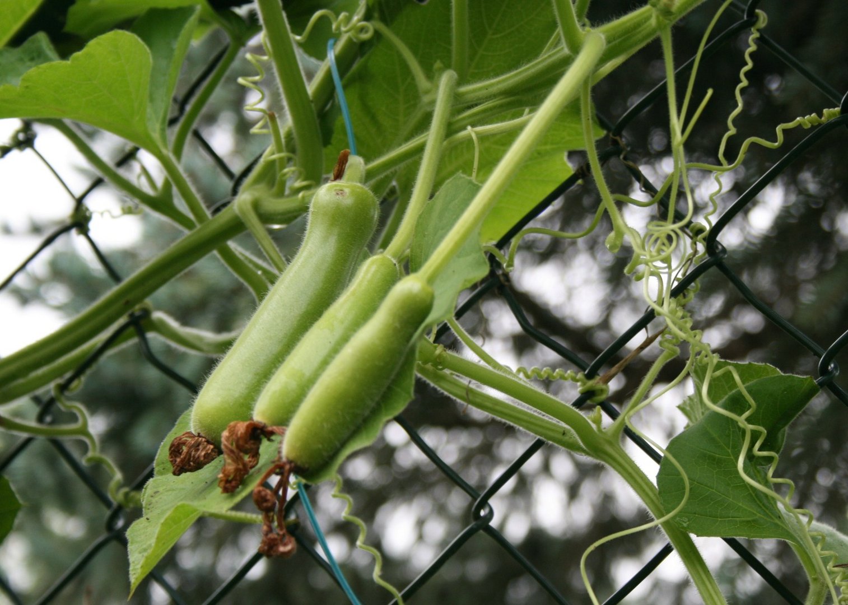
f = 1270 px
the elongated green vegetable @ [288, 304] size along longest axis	9cm.
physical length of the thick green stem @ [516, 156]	9cm.
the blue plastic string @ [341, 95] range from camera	47cm.
